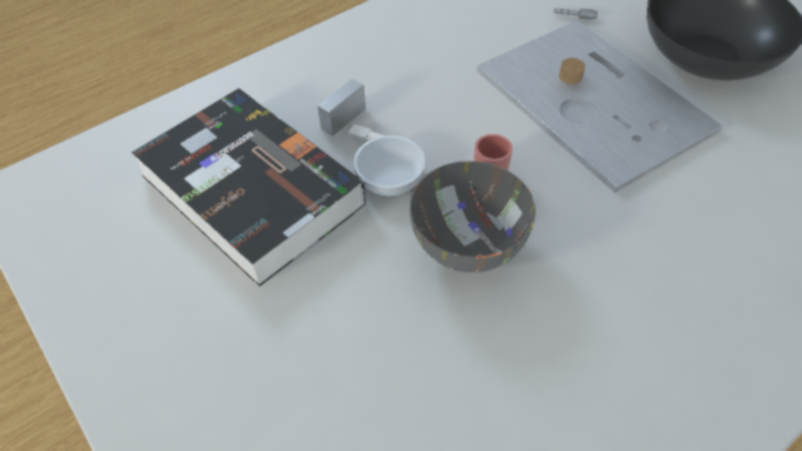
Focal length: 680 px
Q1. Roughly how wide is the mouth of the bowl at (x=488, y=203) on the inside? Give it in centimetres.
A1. 10.1 centimeters

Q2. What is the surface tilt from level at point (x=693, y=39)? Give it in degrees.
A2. 2°

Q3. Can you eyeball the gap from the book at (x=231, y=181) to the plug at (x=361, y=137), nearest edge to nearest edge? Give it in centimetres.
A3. 4.8 centimeters

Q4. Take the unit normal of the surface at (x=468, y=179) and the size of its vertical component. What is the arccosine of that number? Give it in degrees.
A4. 73°

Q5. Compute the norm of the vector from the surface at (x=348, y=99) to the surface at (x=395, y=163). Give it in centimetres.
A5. 8.3 centimeters

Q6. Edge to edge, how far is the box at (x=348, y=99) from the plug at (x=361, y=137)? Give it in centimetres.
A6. 1.3 centimeters

